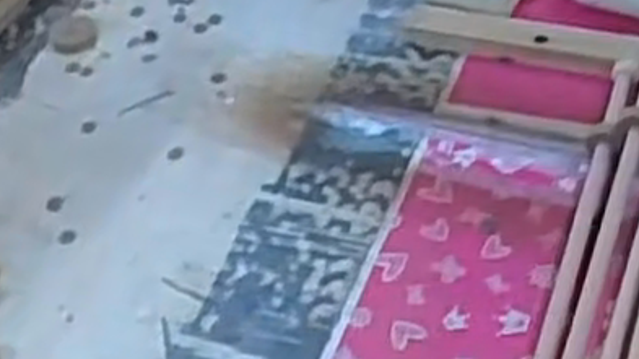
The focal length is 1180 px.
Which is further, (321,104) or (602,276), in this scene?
(321,104)

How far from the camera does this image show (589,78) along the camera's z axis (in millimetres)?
778

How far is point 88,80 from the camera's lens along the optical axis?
85.7 centimetres

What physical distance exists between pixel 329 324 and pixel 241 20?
11.42 inches

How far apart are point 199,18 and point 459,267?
31.3 cm

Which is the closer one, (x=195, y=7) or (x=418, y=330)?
(x=418, y=330)

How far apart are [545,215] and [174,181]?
23.9cm

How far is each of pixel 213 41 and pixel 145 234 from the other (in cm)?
18.9

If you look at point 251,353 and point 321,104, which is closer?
point 251,353

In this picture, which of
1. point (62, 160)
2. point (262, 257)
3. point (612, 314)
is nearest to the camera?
point (612, 314)

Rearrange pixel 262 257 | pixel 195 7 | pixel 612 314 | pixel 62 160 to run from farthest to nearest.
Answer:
pixel 195 7 → pixel 62 160 → pixel 262 257 → pixel 612 314

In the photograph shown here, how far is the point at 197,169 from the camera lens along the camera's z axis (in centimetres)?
77.7

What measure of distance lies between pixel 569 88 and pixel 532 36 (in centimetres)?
5.0

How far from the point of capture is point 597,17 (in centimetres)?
80.7

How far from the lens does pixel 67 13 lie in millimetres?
909

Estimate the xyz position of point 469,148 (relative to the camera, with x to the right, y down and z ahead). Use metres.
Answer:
(0.096, -0.020, 0.757)

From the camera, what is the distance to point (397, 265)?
0.70m

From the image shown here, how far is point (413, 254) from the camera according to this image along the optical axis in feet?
2.31

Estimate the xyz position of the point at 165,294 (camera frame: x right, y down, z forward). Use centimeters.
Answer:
(-9.1, 6.8, 70.8)

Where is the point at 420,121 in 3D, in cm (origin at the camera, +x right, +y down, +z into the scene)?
(6.6, -3.9, 77.5)

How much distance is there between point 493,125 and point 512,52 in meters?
0.07

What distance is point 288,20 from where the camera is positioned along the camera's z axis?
87.2 cm

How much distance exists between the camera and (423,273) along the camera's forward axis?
696 mm
